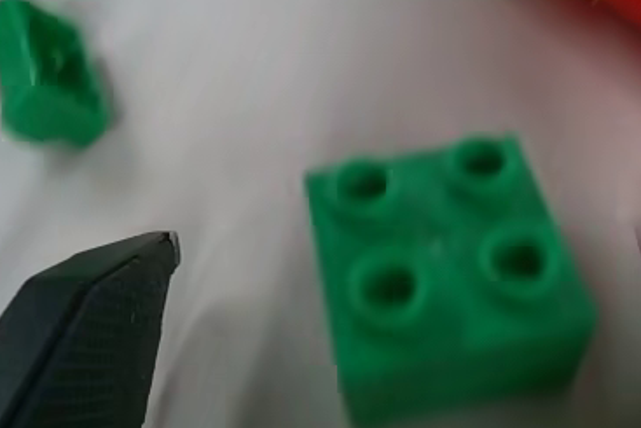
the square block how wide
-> 30 millimeters
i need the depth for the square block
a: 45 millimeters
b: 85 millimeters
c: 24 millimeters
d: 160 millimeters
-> b
